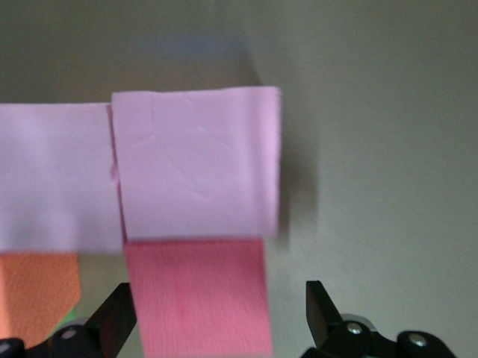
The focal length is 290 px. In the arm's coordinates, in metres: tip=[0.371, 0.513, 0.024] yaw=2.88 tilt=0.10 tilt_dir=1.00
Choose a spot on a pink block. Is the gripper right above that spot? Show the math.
Pink block: at (199, 292)
Spot straight below the gripper: (221, 285)
Gap right in the image ~ -0.005 m
Gap up in the image ~ 0.019 m (measured in the arm's xy plane; from this camera angle, the point appears below the landing spot)
Image right, in the arm's axes = (cos(yaw), sin(yaw)) = (cos(2.88), sin(2.88)) = (-0.966, 0.259)
Image up, in the arm's axes = (-sin(yaw), cos(yaw)) = (-0.259, -0.966)
Move = gap right * image right + gap up * image up = -0.005 * (-0.966, 0.259) + 0.019 * (-0.259, -0.966) = (0.000, -0.020) m
New position = tip + move = (0.371, 0.513) + (0.000, -0.020) = (0.371, 0.493) m
Distance to move = sqrt(0.000**2 + (-0.020)**2) = 0.02000 m
Lined up (within 0.02 m)? 0.02000 >= 0.02, so no
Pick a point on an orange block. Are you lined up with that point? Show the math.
Orange block: at (40, 290)
Spot straight below the gripper: (221, 285)
Gap right in the image ~ -0.100 m
Gap up in the image ~ 0.001 m
Image right, in the arm's axes = (cos(yaw), sin(yaw)) = (cos(2.88), sin(2.88)) = (-0.966, 0.259)
Image up, in the arm's axes = (-sin(yaw), cos(yaw)) = (-0.259, -0.966)
Move = gap right * image right + gap up * image up = -0.100 * (-0.966, 0.259) + 0.001 * (-0.259, -0.966) = (0.096, -0.027) m
New position = tip + move = (0.371, 0.513) + (0.096, -0.027) = (0.467, 0.486) m
Distance to move = sqrt(0.096**2 + (-0.027)**2) = 0.100 m
Lined up (within 0.02 m)? 0.100 >= 0.02, so no
